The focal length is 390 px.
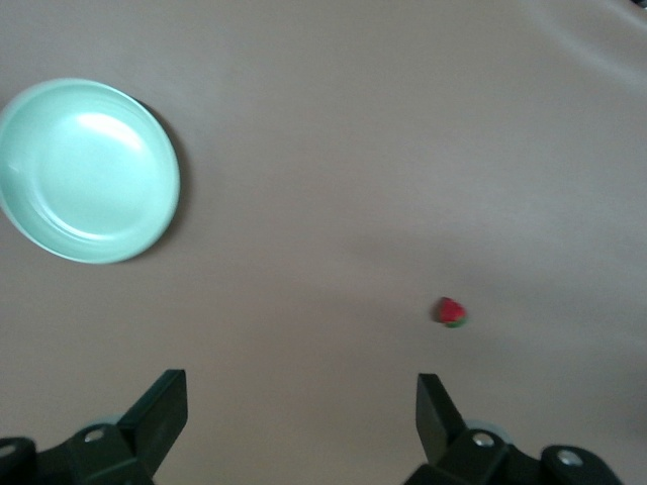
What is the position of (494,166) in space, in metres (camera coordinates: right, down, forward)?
(0.205, -0.098, 0.475)

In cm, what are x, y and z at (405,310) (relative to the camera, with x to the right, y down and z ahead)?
(10.2, 8.2, 50.4)

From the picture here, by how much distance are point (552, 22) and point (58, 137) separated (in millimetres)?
578

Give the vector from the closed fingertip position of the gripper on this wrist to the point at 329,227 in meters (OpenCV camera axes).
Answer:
(0.013, -0.085, 0.314)

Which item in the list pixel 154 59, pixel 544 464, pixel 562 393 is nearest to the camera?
pixel 544 464

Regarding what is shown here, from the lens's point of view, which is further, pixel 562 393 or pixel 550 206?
pixel 562 393

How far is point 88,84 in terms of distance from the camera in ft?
1.35

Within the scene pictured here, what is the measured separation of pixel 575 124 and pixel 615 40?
0.328 ft

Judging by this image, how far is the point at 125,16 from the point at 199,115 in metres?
0.13

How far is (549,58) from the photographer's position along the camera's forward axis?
1.495ft

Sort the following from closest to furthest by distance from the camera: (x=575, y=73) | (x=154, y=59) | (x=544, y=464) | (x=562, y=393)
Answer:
(x=544, y=464) → (x=154, y=59) → (x=575, y=73) → (x=562, y=393)

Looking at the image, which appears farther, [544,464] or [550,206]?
[550,206]

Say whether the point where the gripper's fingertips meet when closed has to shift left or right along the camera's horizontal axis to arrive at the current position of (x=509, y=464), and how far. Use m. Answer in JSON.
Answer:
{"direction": "right", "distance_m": 0.057}

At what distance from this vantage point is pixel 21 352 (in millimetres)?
486

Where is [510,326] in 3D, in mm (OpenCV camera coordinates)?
(243, 106, 517)

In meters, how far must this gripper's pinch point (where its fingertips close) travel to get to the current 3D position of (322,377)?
0.37

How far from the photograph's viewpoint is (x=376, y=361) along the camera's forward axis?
0.51 m

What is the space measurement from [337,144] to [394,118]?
74 mm

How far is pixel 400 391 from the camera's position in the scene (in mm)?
524

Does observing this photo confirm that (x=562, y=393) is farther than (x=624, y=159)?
Yes

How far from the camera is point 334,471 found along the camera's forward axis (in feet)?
1.77

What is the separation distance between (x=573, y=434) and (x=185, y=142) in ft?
2.14

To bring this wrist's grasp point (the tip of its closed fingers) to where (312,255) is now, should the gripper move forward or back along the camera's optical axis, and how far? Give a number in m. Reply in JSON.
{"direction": "forward", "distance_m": 0.318}

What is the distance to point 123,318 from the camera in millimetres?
484

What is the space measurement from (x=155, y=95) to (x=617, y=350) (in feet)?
2.22

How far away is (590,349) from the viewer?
0.53 m

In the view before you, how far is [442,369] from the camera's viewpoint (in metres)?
0.52
